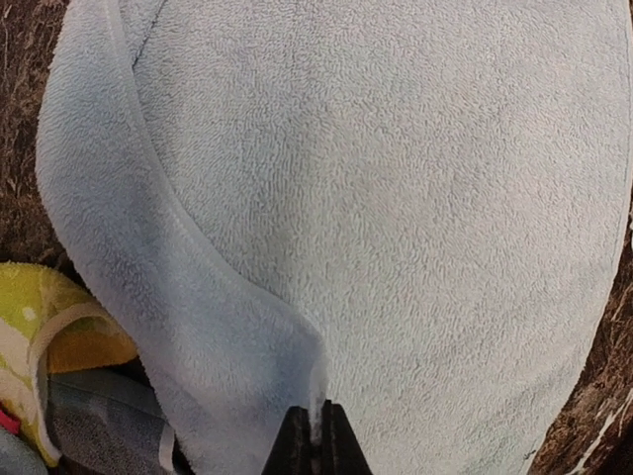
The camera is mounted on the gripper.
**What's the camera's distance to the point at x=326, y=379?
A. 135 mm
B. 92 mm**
A

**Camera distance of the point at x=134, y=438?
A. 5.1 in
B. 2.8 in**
A

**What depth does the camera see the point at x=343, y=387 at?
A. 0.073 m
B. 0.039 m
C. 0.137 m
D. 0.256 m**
C

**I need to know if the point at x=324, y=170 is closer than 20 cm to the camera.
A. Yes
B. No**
A

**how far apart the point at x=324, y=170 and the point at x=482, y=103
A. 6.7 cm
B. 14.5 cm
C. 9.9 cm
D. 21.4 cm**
A

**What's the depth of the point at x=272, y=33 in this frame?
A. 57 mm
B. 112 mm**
B

